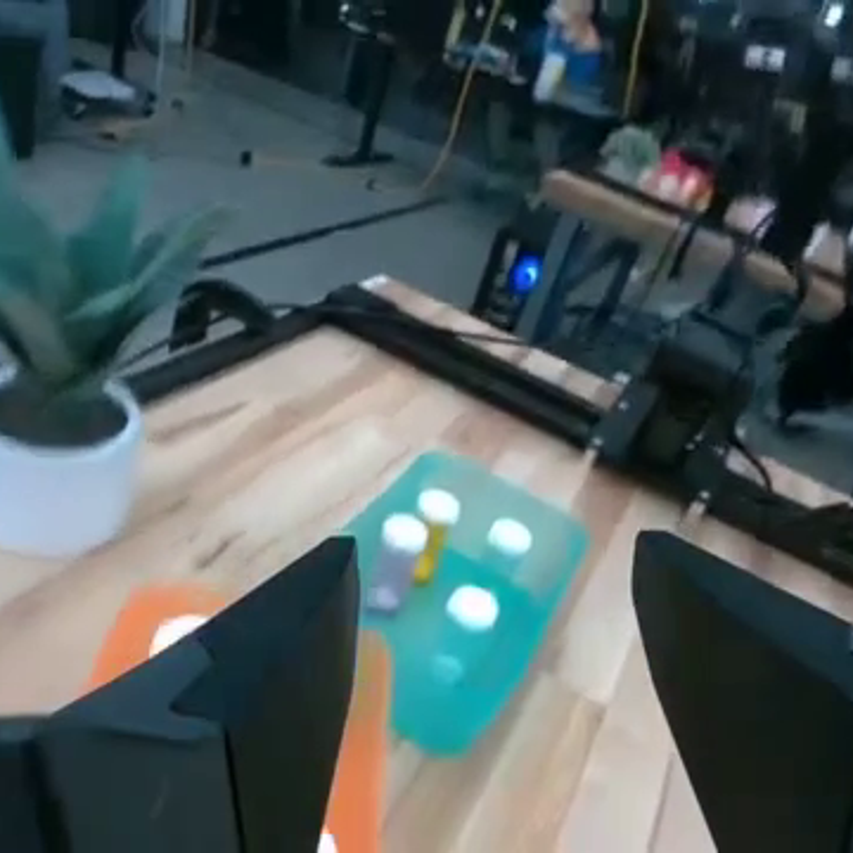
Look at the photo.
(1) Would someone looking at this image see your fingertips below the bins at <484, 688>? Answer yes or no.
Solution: No
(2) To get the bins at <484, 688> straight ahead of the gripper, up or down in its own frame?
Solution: Down
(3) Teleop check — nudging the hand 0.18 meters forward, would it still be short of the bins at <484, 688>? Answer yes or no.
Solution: Yes
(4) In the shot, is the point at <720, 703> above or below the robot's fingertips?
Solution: Below
